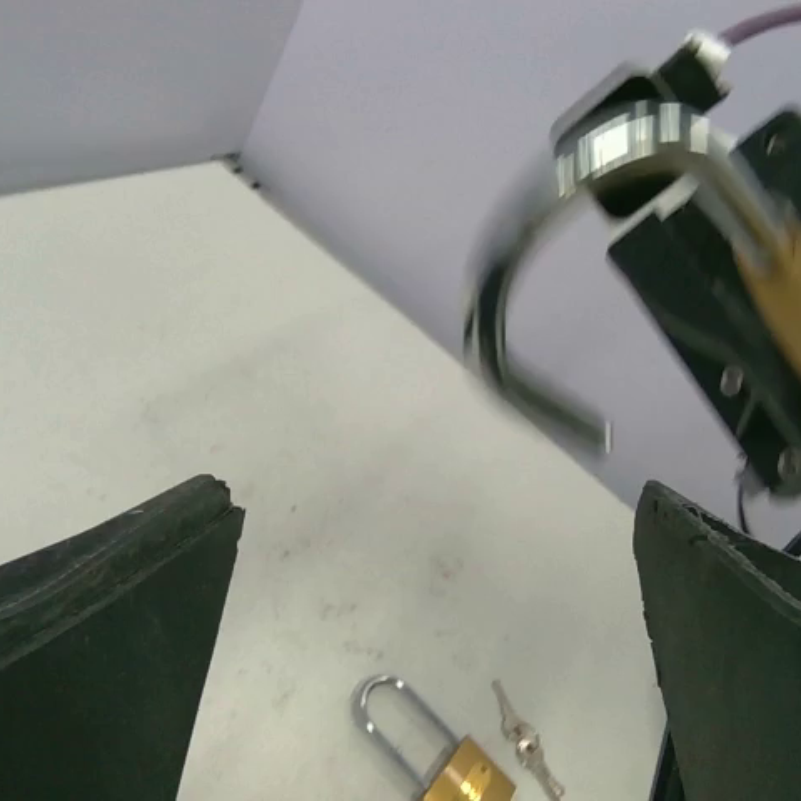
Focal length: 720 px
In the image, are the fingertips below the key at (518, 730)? No.
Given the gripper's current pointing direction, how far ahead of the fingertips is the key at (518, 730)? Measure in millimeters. The approach-axis offset between the TCP and the key at (518, 730) is 65 mm.
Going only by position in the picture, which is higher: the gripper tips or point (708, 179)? In the picture, point (708, 179) appears higher than the gripper tips.
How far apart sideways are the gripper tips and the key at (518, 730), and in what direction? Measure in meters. To line the gripper up with the key at (518, 730), it needs to move 0.050 m right.
